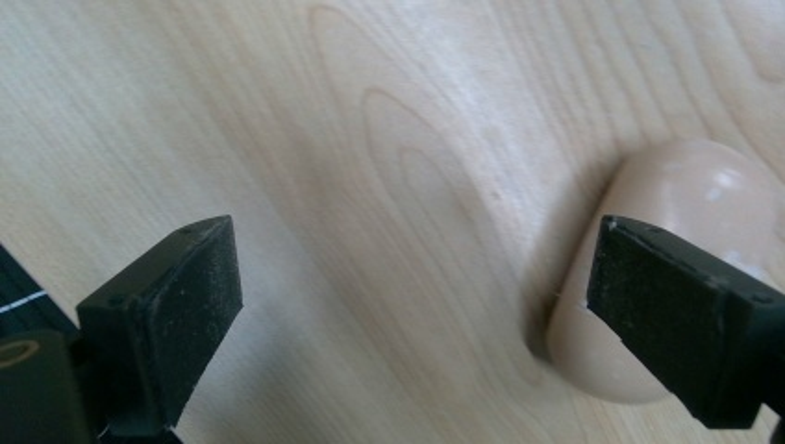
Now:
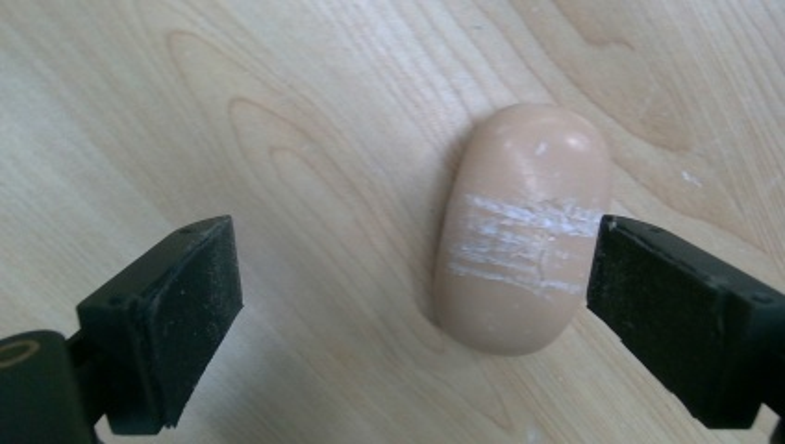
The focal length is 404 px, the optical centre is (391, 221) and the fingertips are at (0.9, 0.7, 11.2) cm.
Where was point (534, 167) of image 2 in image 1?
[681, 205]
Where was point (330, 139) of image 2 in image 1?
[466, 147]
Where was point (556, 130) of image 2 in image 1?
[709, 167]
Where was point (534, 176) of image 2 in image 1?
[680, 215]
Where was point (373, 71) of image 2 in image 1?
[524, 78]
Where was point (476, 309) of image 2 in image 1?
[584, 347]
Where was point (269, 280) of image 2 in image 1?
[374, 289]
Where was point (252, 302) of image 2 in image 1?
[353, 311]
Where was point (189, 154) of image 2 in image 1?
[312, 143]
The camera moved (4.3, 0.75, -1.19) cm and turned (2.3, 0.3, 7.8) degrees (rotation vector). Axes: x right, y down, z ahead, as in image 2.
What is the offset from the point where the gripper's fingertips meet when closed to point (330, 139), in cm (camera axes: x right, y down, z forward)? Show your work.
Same point in image 1: (466, 147)
Lens distortion: small
With the camera's turn undone = (466, 147) rotated by (-2.3, -0.3, -7.8) degrees = (454, 154)
Shift in x = 454 - 330 = 124 px
Pixels from centre = 454 - 391 = 63 px
Depth = (focal length × move right - pixels from centre × move ahead) / shift = (404 × 4.3 - 63 × (-1.19)) / 124 = (1737.2 - (-74.97)) / 124 = 1812.17 / 124 = 14.6 cm
Right of the camera = (x - centre x) × depth / focal length = (330 - 391) × 14.6 / 404 = -2.2 cm
Down from the camera = (y - centre y) × depth / focal length = (139 - 221) × 14.6 / 404 = -3.0 cm
Offset = (right, down, depth) - fingertips = (-2.2, -3.0, 14.6) - (0.9, 0.7, 11.2) = (-3.1, -3.7, 3.4) cm
Between the fingers? no
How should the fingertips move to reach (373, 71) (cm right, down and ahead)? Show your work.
Same point in image 1: (524, 78)
Lens distortion: small
With the camera's turn undone = (524, 78) rotated by (-2.3, -0.3, -7.8) degrees = (501, 80)
Shift in x = 501 - 373 = 128 px
Pixels from centre = 501 - 391 = 110 px
Depth = (focal length × move right - pixels from centre × move ahead) / shift = (404 × 4.3 - 110 × (-1.19)) / 128 = (1737.2 - (-130.9)) / 128 = 1868.1 / 128 = 14.6 cm
Right of the camera = (x - centre x) × depth / focal length = (373 - 391) × 14.6 / 404 = -0.7 cm
Down from the camera = (y - centre y) × depth / focal length = (71 - 221) × 14.6 / 404 = -5.4 cm
Offset = (right, down, depth) - fingertips = (-0.7, -5.4, 14.6) - (0.9, 0.7, 11.2) = (-1.6, -6.1, 3.4) cm
Between the fingers? no
